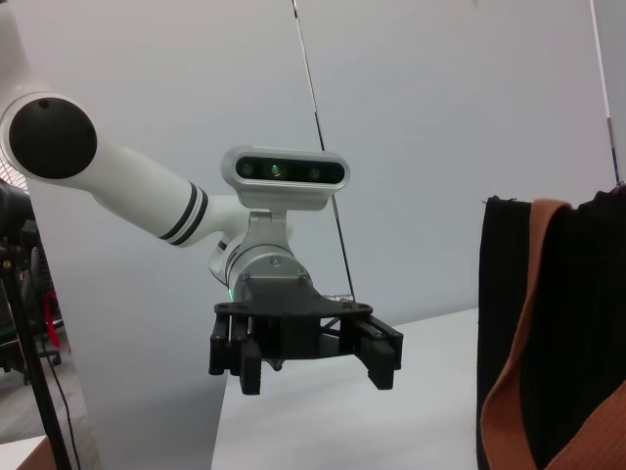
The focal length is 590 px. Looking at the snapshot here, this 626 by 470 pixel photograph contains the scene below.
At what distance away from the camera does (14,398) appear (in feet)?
8.389

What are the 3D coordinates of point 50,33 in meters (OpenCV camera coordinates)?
(-0.349, -0.263, 0.775)

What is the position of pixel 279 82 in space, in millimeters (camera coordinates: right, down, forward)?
(-55, -209, 807)

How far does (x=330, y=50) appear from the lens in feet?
2.651

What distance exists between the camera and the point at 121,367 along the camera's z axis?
83.0cm

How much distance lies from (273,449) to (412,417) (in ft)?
0.421

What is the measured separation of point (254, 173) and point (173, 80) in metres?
0.433

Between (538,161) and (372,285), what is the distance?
0.295m

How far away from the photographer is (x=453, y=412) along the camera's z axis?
1.745ft

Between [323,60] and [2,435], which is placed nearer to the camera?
[323,60]

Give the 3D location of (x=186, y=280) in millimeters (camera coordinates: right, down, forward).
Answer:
(-186, 61, 825)

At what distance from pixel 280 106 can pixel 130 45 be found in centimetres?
20.9

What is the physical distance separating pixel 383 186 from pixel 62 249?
1.467 feet

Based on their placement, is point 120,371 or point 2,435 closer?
point 120,371

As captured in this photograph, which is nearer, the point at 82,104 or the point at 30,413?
the point at 82,104

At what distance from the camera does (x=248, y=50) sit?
79.9cm

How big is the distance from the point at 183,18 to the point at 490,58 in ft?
1.379

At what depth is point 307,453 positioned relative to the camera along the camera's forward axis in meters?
0.512

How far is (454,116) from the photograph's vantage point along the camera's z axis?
83.2 cm

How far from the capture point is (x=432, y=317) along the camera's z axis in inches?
33.61

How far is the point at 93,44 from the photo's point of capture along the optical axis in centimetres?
78.1
